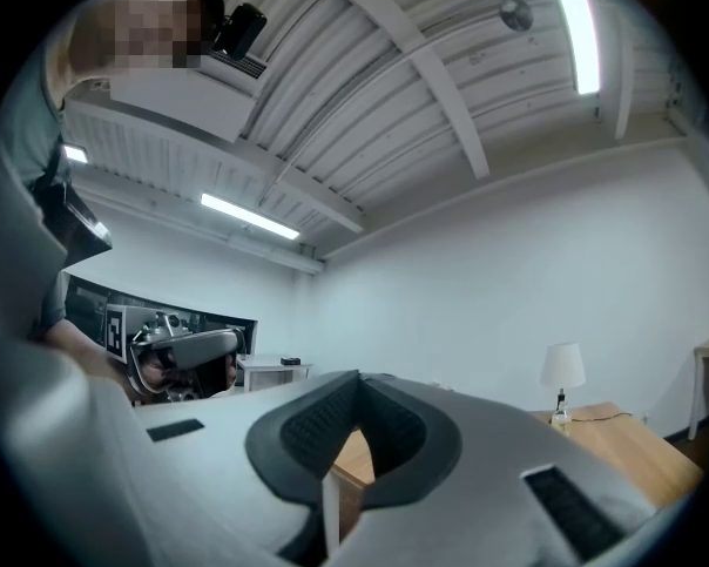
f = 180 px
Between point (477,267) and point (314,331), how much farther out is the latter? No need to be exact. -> The distance from the camera to point (314,331) exceeds that to point (477,267) by 5 ft.
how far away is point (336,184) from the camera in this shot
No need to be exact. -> The distance from the camera to point (336,184) comes out to 6 ft.
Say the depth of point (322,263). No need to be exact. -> Point (322,263) lies at roughly 10 ft from the camera.
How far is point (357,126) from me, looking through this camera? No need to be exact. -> The distance from the camera to point (357,126) comes out to 4 ft.
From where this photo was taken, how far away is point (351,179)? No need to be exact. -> Point (351,179) appears at a camera distance of 6 ft.
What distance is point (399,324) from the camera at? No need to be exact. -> The z-distance from the camera to point (399,324) is 6 ft.
